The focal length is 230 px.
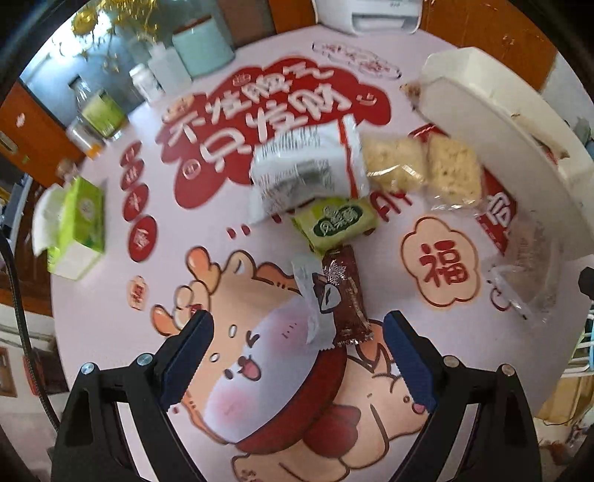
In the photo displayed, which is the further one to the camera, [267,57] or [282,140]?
[267,57]

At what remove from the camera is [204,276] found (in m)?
0.21

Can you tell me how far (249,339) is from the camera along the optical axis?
18.2cm

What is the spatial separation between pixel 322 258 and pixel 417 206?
0.357 ft

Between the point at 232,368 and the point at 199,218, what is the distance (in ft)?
0.51

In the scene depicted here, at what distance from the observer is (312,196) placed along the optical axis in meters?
0.20

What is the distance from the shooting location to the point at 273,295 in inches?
7.51

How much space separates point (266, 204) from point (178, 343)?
0.473 ft

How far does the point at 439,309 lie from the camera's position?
0.17 m

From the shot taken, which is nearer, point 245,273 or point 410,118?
point 245,273

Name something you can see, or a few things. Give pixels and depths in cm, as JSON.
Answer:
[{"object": "green packet", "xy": [336, 223], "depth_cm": 18.3}, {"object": "brown bar", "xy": [345, 297], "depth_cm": 16.9}, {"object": "white wrapper", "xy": [310, 300], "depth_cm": 17.2}, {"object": "grey-white bag", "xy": [308, 169], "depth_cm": 17.3}, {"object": "pink table", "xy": [111, 304], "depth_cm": 21.4}]

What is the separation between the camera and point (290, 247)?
202 millimetres

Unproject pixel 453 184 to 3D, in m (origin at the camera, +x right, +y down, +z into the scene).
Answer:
(0.145, -0.061, 0.168)

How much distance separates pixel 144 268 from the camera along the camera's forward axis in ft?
0.72

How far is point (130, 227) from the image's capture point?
0.798 feet

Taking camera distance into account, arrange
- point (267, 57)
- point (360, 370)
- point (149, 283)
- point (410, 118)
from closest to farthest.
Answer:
1. point (360, 370)
2. point (149, 283)
3. point (410, 118)
4. point (267, 57)

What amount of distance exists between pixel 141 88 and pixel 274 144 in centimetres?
41.0

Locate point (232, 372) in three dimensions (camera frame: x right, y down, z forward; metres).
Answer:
(-0.055, 0.106, 0.174)
